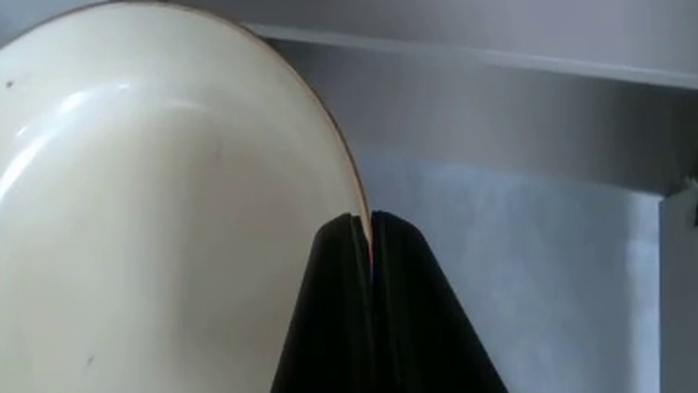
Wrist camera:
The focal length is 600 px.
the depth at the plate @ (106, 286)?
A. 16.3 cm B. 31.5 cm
A
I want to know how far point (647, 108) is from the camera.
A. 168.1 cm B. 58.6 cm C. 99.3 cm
B
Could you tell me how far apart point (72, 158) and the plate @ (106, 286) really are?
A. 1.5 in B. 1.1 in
A
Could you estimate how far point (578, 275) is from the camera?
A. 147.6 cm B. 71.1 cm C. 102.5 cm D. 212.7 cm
B
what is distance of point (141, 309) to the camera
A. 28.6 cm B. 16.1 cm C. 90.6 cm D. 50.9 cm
B
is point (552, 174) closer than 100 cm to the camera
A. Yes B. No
A
